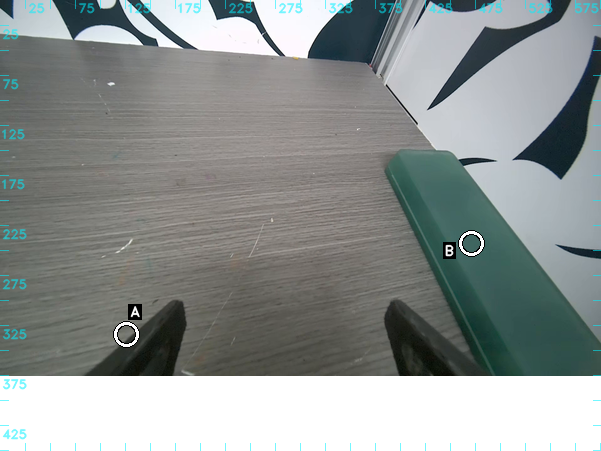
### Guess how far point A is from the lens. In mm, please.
122mm

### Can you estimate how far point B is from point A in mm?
242mm

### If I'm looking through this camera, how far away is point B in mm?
162mm

